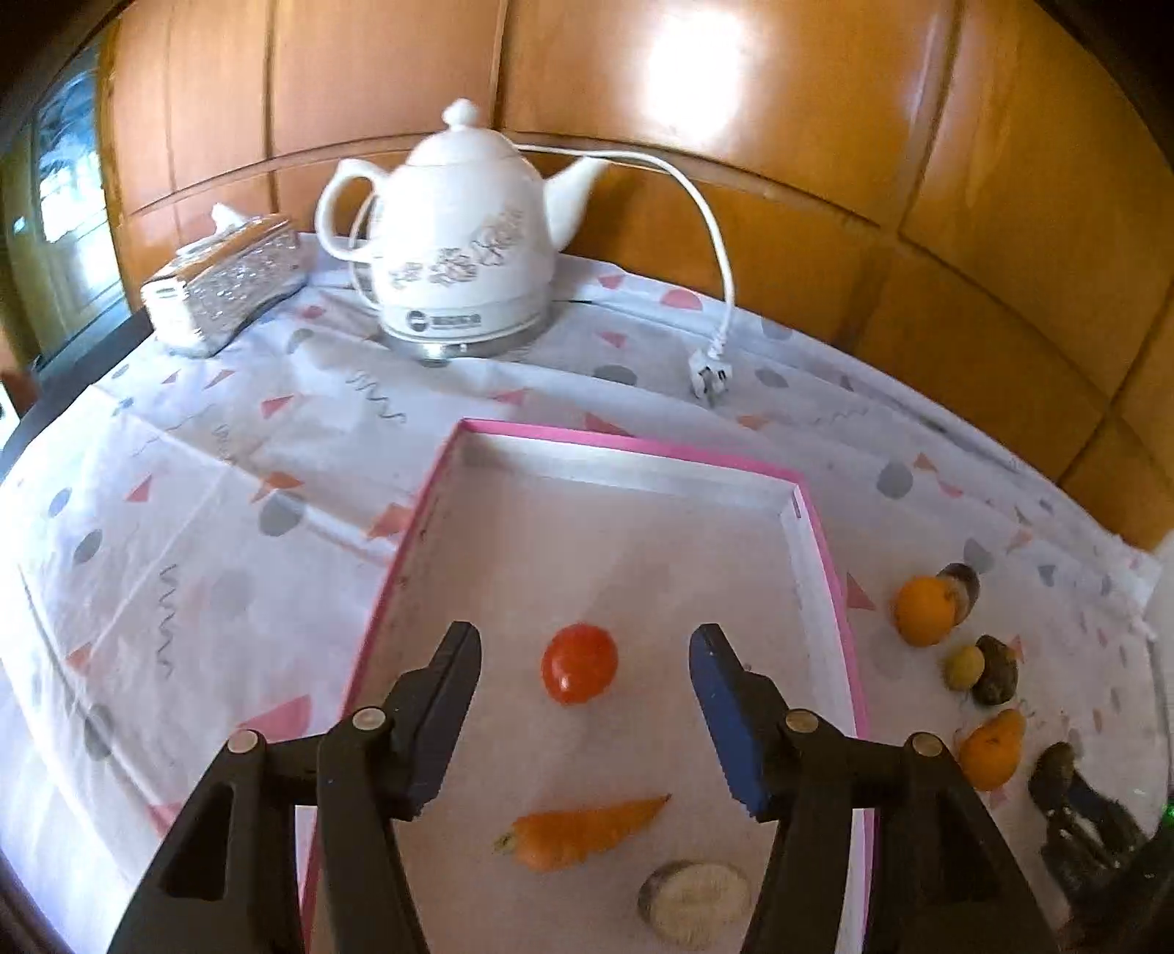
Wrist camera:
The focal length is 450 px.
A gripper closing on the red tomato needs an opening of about 1.0 inches.
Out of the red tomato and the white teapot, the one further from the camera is the white teapot.
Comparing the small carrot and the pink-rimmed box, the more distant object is the pink-rimmed box.
